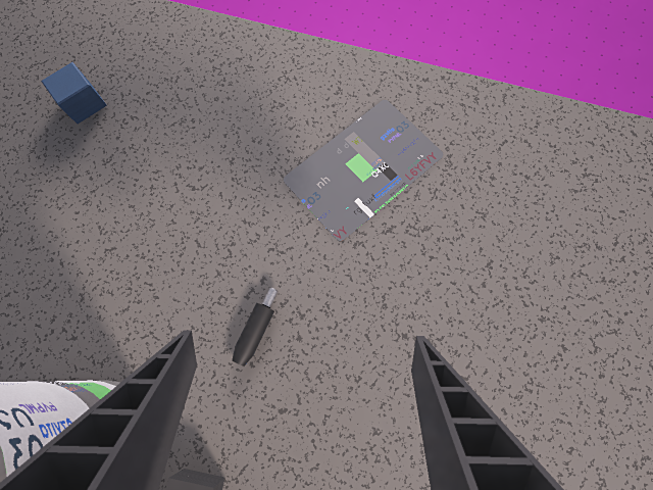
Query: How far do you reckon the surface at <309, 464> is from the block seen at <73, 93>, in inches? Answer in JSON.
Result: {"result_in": 9.9}
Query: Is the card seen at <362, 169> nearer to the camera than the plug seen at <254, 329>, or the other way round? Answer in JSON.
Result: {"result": "plug"}
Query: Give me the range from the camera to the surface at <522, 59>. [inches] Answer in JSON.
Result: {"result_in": 44.8}
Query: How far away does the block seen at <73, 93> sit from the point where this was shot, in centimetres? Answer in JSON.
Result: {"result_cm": 26.1}
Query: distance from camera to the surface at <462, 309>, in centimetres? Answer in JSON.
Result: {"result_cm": 24.1}
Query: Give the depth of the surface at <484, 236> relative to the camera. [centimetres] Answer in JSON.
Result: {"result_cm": 25.2}
